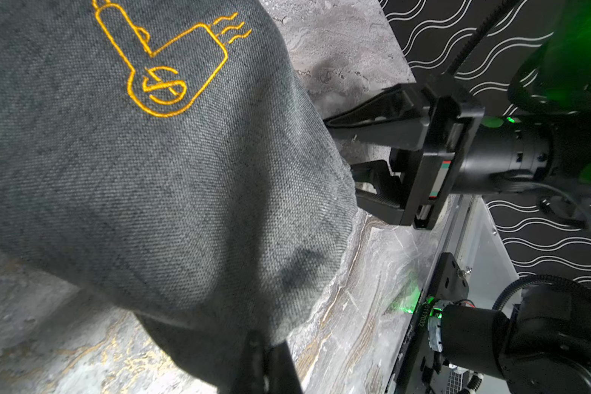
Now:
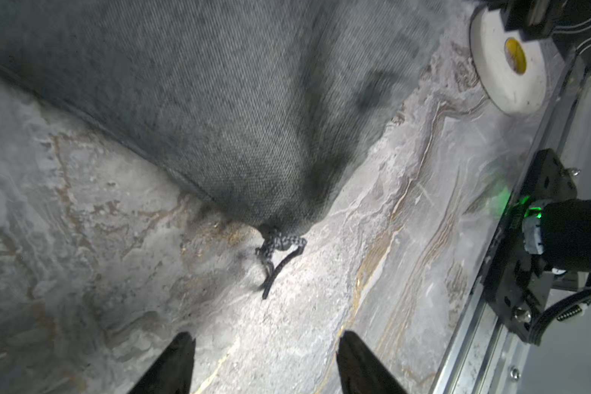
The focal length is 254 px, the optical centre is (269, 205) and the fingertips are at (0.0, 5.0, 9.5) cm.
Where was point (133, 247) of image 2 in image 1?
[44, 393]
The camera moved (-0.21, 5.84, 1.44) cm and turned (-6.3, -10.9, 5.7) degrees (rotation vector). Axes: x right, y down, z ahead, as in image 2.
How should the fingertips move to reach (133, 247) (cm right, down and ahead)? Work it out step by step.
Match in image 1: (44, 393)
Lens distortion: small
Corrected for the turn = (44, 393) rotated by (6.3, 10.9, -5.7) degrees = (144, 349)
Parallax in y = 349 - 247 = 102 px
Pixels from centre = 349 - 205 = 144 px
Depth = (focal length * move down - pixels from centre * move ahead) / parallax = (254 * 5.84 - 144 * 1.44) / 102 = (1483.36 - 207.36) / 102 = 1276 / 102 = 12.5 cm
Right of the camera ≈ -6.7 cm
Down from the camera ≈ 1.9 cm
From the fingertips = (right, down, depth) - fingertips = (-6.7, 1.9, 12.5) - (0.0, 5.0, 9.5) = (-6.7, -3.1, 3.0) cm
Between the fingers? no
